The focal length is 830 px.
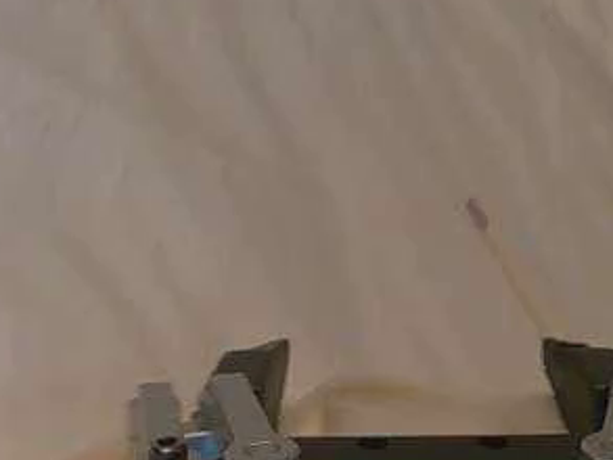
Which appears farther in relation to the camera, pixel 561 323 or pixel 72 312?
pixel 561 323

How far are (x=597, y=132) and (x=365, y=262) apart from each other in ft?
0.68

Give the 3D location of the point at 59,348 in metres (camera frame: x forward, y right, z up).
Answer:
(0.220, -0.063, -0.030)

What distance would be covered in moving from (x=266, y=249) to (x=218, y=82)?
69mm

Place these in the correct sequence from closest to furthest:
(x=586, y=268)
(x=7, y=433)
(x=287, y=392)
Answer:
1. (x=7, y=433)
2. (x=287, y=392)
3. (x=586, y=268)

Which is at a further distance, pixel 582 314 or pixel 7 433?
pixel 582 314

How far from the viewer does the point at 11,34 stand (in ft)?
0.86

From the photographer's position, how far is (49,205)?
0.784ft

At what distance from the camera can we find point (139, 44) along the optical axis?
28.9 cm

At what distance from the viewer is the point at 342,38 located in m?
0.36

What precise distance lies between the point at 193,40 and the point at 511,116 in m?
0.17

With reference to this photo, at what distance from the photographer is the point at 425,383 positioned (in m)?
0.28

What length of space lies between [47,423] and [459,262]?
6.80 inches

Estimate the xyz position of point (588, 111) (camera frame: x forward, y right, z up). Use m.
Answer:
(0.445, 0.157, 0.066)

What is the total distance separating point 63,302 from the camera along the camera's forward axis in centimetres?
22.7

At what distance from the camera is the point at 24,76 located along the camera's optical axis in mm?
257

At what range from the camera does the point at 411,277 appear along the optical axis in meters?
0.30

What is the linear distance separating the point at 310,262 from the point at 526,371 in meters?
0.10

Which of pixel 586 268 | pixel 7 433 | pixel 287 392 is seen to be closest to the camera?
pixel 7 433

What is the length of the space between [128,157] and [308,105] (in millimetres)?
86

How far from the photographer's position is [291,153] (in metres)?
0.30

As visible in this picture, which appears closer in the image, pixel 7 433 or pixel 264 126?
pixel 7 433

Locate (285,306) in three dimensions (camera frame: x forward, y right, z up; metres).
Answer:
(0.267, -0.006, -0.024)
